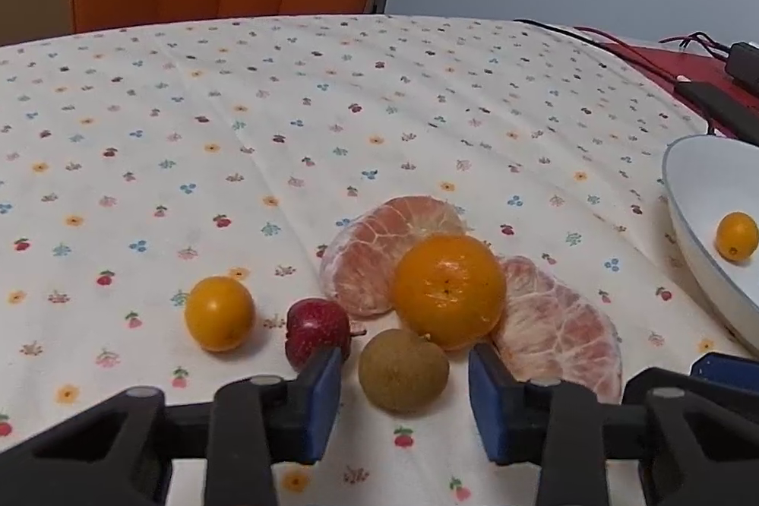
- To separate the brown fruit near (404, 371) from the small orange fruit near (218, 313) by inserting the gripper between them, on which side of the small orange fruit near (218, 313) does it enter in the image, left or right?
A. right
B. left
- A
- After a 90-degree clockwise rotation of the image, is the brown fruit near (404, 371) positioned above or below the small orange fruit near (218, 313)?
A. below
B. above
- A
